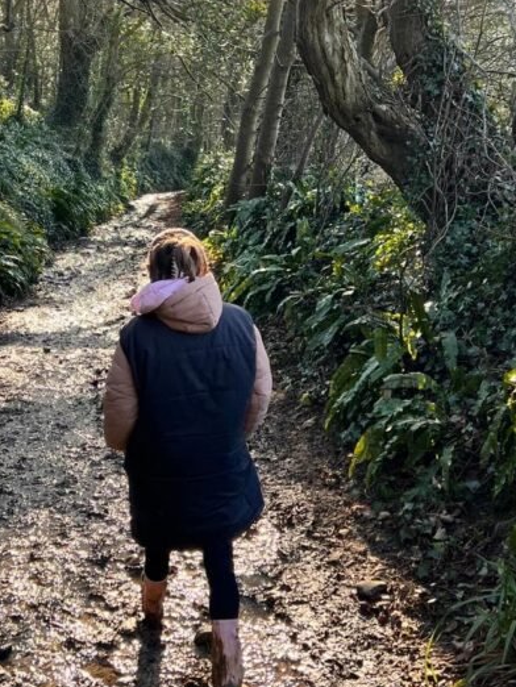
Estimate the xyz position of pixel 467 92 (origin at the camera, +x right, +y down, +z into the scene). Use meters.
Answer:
(1.81, -2.19, 6.88)

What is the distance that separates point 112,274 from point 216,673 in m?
9.41

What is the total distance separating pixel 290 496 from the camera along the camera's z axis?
5467 mm

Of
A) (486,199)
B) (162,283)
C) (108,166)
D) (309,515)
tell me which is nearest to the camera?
(162,283)

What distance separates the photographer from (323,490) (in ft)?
18.0

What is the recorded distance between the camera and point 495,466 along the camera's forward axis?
4.61 metres

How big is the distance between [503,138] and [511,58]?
0.72 metres

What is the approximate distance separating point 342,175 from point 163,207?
14.8m

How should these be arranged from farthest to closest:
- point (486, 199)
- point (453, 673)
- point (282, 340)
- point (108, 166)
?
point (108, 166), point (282, 340), point (486, 199), point (453, 673)

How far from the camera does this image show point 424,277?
22.1ft

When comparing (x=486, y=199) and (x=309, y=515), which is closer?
(x=309, y=515)

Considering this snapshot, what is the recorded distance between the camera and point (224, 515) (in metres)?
3.29

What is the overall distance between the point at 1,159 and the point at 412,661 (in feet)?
38.5

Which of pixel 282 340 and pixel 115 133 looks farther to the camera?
pixel 115 133

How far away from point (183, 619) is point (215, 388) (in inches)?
57.3

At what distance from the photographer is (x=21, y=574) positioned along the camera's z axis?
428 cm

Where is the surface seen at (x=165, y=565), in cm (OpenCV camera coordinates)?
(-44, 100, 373)

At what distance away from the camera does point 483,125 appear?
6003 millimetres

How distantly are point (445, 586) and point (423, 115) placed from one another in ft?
14.3

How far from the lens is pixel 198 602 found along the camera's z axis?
4150mm

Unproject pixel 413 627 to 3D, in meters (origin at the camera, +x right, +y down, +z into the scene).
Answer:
(0.72, 1.33, 4.07)

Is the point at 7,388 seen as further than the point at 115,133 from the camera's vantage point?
No

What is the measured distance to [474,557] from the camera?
4.38m
